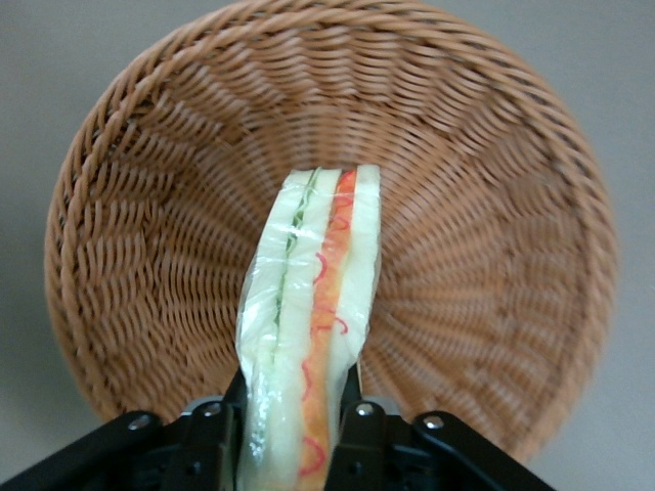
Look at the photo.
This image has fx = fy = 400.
Depth to the spot at pixel (x=630, y=419), please. Report lengths in cm. Digits only. -> 28
How far is the spot at pixel (x=312, y=126) from where the picture was taken in cm? Digits only. -> 23
Is the spot at pixel (x=87, y=50) at a shallower depth than the spot at pixel (x=578, y=418)? -> yes
Which object has the greater depth, the spot at pixel (x=338, y=452) or the spot at pixel (x=30, y=43)? -> spot at pixel (x=30, y=43)
In this image, is the spot at pixel (x=22, y=96) over 10 centimetres away from the camera? -> yes
Straight-line distance, the spot at pixel (x=312, y=126) to the spot at pixel (x=578, y=418) in cm? Digits only. -> 27
